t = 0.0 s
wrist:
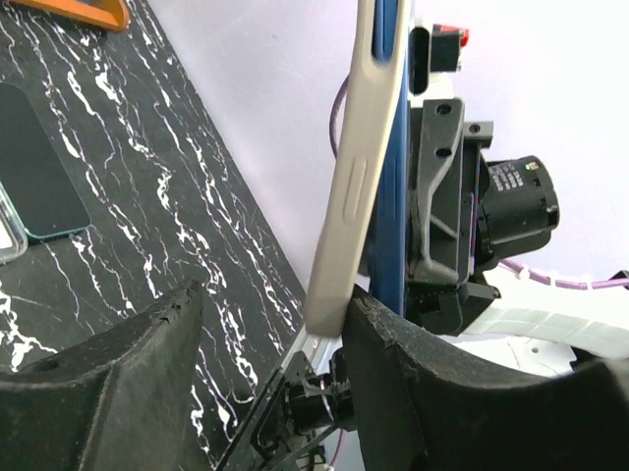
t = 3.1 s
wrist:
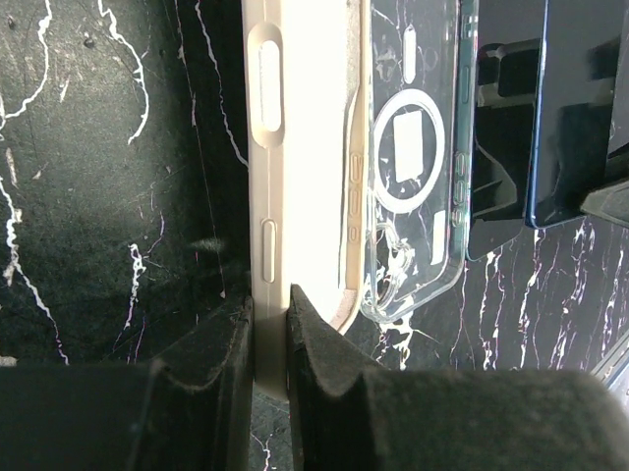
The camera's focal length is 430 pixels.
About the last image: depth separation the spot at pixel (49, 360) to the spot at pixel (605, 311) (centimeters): 39
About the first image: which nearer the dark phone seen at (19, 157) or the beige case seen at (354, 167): beige case
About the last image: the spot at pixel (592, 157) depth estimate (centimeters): 31
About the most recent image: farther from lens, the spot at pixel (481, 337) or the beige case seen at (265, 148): spot at pixel (481, 337)
